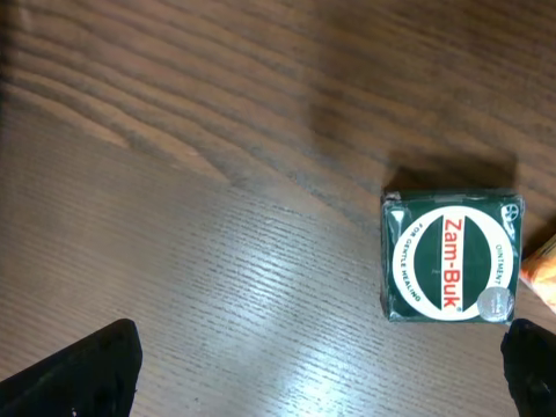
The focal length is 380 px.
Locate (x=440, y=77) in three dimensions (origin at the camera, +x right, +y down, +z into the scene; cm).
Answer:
(8.0, -6.5, 17.6)

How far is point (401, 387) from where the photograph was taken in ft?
0.692

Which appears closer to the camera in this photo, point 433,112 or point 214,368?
point 433,112

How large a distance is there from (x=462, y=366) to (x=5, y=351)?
11.39 inches

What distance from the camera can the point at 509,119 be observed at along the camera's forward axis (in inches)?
6.81

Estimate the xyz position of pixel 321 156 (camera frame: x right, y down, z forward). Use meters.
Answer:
(0.023, -0.027, 0.196)

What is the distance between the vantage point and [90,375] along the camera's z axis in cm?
8.5

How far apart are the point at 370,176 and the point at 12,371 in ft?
0.874

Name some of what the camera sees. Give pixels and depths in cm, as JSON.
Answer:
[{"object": "Zam-Buk box", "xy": [451, 255], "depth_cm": 16.6}]

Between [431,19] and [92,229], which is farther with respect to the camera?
[92,229]

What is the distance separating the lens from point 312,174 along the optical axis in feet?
0.653

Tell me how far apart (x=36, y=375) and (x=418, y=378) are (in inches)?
7.68

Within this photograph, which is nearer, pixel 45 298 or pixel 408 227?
pixel 408 227

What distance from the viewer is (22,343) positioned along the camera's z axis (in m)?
0.261

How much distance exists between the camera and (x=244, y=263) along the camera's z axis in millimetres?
217

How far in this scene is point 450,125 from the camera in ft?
0.589

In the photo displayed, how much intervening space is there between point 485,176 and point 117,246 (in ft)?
0.687

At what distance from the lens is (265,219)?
20.9cm
